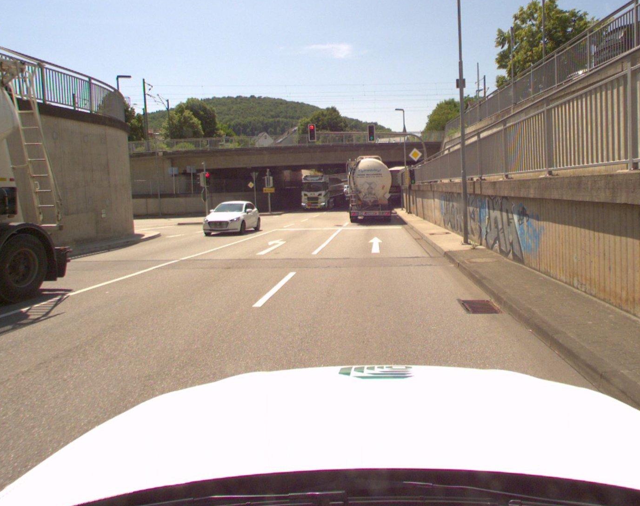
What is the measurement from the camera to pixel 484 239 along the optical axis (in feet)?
37.5

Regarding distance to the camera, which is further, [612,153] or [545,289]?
[545,289]

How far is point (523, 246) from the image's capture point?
8247mm

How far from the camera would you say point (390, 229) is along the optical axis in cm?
2124

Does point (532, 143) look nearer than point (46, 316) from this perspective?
No

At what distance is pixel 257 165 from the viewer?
4737 centimetres

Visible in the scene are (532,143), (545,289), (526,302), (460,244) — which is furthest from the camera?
(460,244)

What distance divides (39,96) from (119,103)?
1332cm

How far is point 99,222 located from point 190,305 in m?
12.1

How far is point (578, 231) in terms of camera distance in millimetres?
5890

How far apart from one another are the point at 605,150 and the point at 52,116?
8.76 meters

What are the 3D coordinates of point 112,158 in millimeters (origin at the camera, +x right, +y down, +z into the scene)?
(-7885, -3682, 18122)

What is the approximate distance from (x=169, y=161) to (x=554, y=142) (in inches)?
1764

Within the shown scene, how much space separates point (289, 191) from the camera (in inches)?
2316

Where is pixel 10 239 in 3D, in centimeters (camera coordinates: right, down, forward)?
(-464, -26, 746)

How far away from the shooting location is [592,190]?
16.9 feet

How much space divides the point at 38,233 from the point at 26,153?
1506mm

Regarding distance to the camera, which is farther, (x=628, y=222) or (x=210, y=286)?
(x=210, y=286)

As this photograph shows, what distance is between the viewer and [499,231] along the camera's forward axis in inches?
387

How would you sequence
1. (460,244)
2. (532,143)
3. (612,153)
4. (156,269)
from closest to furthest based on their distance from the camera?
(612,153) < (532,143) < (156,269) < (460,244)

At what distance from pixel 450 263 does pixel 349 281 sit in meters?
2.88

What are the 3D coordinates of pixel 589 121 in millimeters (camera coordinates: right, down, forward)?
(3538, -1681, 5378)

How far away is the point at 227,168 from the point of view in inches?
1863
